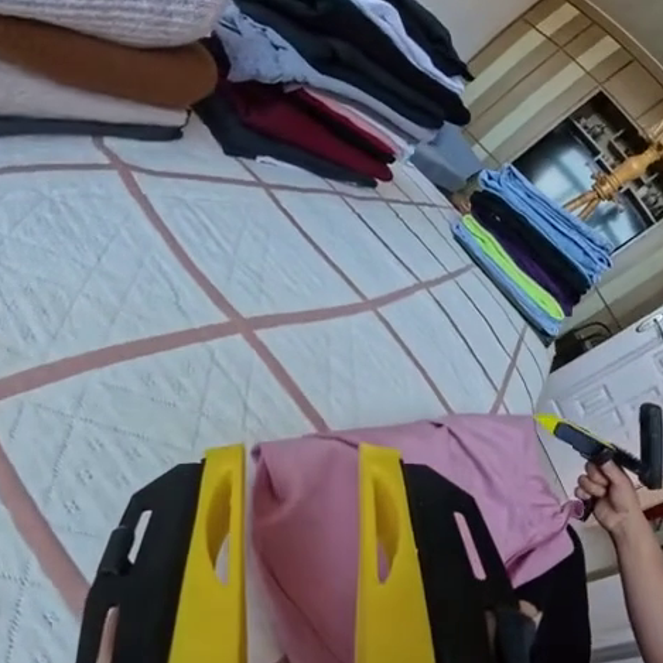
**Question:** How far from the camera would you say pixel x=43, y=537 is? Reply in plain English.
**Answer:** Seen from the camera, pixel x=43, y=537 lies at a depth of 5.3 inches.

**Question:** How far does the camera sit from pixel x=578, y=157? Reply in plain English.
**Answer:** The scene depth at pixel x=578, y=157 is 137.9 inches.

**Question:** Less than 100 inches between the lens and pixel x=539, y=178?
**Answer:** No.

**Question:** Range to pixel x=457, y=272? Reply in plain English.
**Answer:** Pixel x=457, y=272 appears at a camera distance of 34.8 inches.

